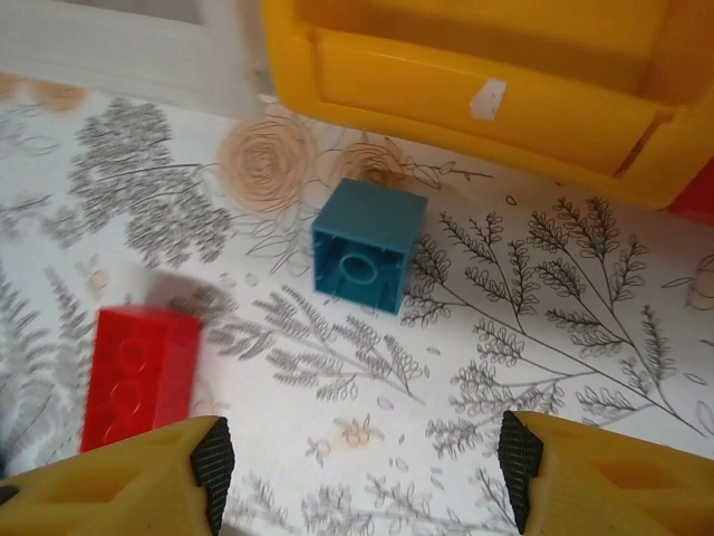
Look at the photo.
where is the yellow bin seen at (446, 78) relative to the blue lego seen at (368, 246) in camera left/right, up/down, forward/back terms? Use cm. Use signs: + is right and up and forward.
[2.0, 4.4, -2.6]
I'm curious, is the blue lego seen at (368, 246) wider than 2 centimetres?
yes
